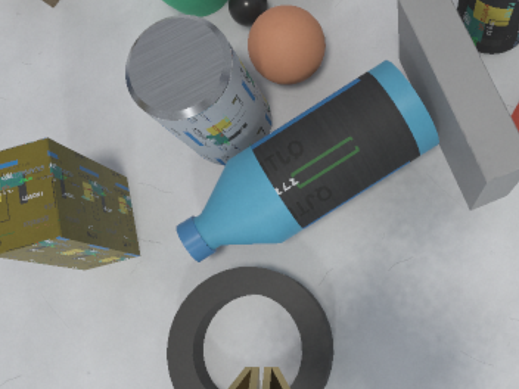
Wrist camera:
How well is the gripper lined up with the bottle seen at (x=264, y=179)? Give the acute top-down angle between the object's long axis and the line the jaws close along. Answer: approximately 31 degrees
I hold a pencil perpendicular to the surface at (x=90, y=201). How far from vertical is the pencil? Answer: approximately 90 degrees
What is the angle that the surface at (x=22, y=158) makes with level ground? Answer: approximately 0 degrees
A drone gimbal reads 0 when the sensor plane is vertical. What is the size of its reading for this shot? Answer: approximately 73 degrees
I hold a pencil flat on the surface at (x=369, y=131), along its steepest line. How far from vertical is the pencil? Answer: approximately 72 degrees
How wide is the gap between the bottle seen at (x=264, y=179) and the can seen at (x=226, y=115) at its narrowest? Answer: approximately 0.004 metres
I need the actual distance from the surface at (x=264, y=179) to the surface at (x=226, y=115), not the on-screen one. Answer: approximately 0.047 metres
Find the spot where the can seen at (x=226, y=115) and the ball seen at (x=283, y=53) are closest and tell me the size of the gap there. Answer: approximately 0.008 metres
